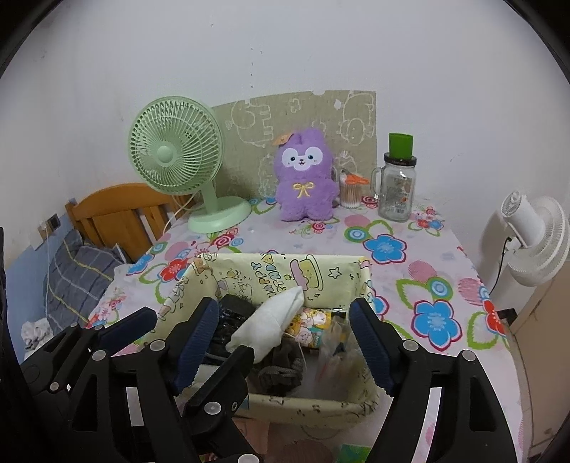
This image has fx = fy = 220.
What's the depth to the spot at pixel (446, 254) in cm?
32.4cm
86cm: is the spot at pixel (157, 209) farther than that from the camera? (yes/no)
No
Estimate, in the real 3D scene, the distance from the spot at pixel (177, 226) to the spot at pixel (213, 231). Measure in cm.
13.8cm
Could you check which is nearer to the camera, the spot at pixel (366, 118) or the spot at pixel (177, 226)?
The spot at pixel (366, 118)
